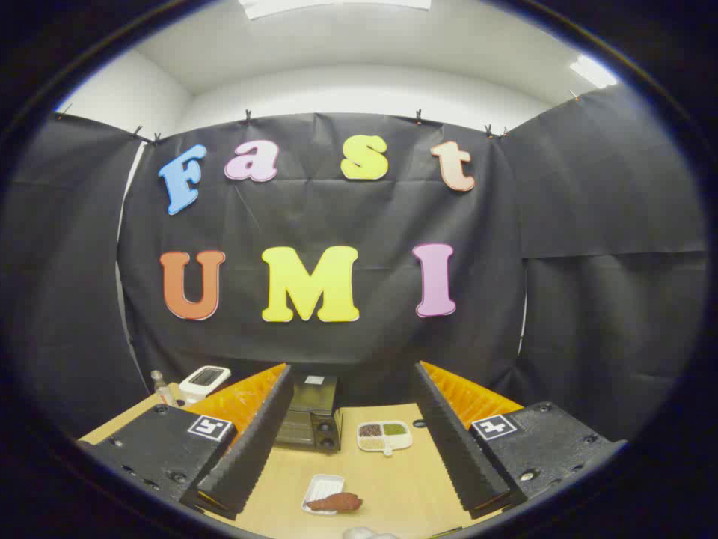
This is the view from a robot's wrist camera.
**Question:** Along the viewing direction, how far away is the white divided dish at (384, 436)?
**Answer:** Its depth is about 52.6 centimeters.

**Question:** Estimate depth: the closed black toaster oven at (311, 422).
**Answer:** The camera is 44.1 centimeters from the closed black toaster oven at (311, 422).

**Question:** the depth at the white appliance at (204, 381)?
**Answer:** I'd estimate 57.4 centimeters.

